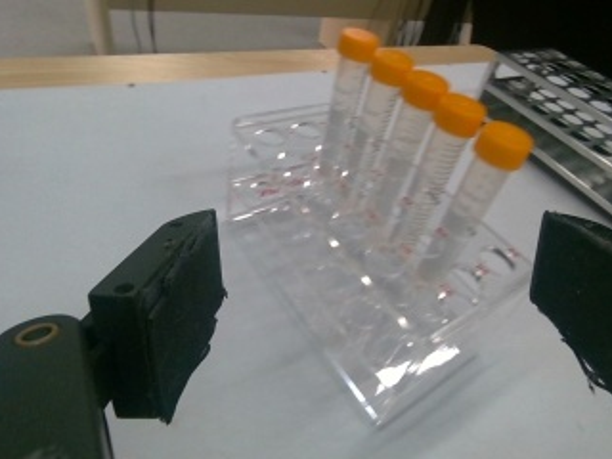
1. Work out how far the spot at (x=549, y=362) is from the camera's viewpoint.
Approx. 23.1 cm.
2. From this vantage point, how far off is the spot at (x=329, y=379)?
Approx. 20.4 cm.
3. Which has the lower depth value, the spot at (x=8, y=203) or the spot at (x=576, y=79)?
The spot at (x=8, y=203).
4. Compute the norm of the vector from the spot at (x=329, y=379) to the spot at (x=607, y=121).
Approx. 30.9 cm.
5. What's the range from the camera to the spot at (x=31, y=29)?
Approx. 193.2 cm.
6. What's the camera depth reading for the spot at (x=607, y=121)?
Approx. 32.1 cm.
